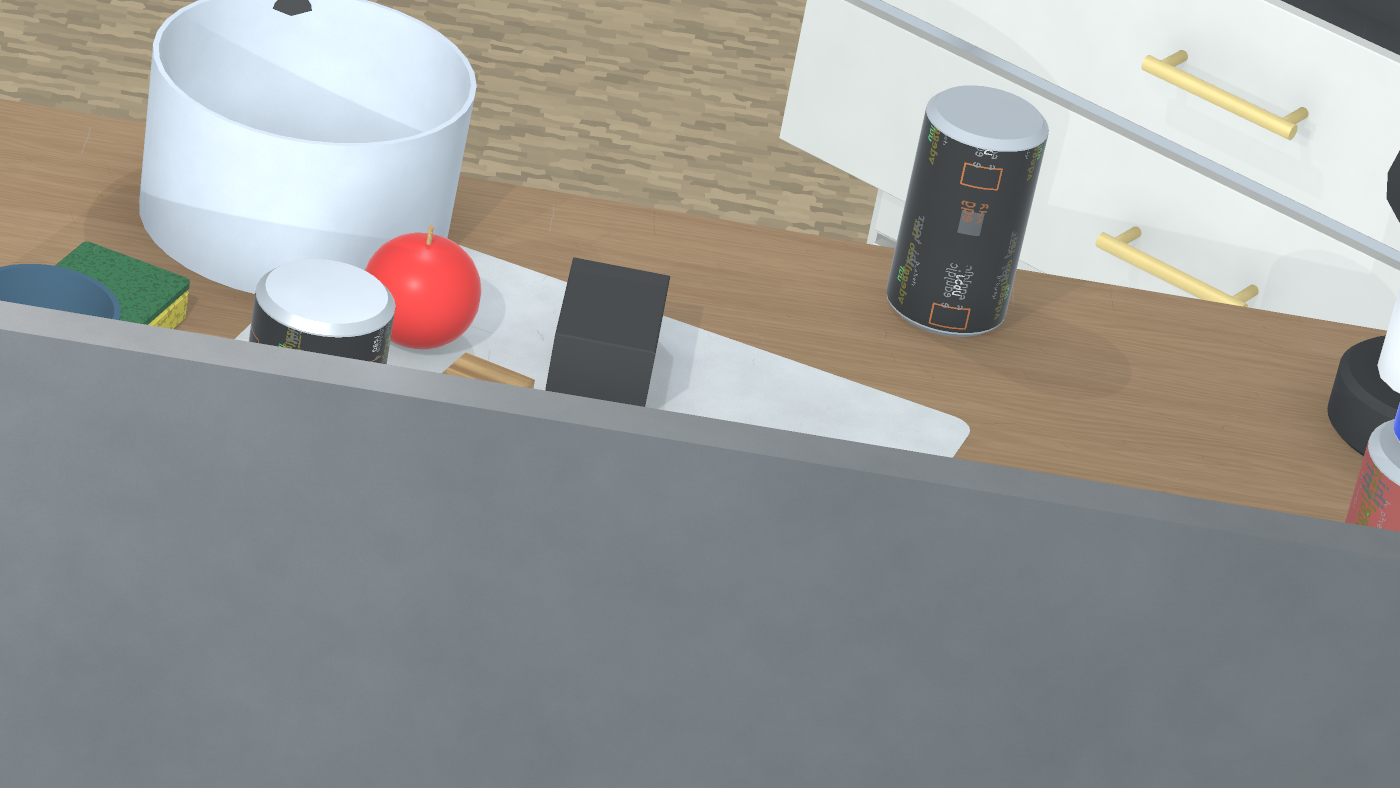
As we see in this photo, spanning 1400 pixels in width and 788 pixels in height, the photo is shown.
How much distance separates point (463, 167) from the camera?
3993mm

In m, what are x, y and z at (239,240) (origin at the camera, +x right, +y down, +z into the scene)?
(-0.237, -0.079, 2.388)

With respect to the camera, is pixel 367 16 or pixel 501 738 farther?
pixel 367 16

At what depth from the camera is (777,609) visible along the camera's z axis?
177.5 centimetres

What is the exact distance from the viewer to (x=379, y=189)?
2379mm

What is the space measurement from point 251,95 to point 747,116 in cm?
167.1

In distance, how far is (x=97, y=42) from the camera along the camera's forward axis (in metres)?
4.07

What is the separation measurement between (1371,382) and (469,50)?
184.4 cm

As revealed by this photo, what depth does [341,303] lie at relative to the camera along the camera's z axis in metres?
2.17

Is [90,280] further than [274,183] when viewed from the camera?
No

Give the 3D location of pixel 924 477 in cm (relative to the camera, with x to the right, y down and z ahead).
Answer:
(8.5, 3.1, 174.5)

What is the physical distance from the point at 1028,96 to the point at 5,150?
870 millimetres

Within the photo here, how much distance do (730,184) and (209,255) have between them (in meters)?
1.67

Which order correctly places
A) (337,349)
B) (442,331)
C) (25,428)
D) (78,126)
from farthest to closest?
(78,126)
(442,331)
(337,349)
(25,428)

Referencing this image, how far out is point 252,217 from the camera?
7.804ft

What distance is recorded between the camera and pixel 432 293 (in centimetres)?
234.8

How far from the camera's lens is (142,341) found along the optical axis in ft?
5.69

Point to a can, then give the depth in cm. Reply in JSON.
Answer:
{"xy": [966, 210], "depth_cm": 244.1}
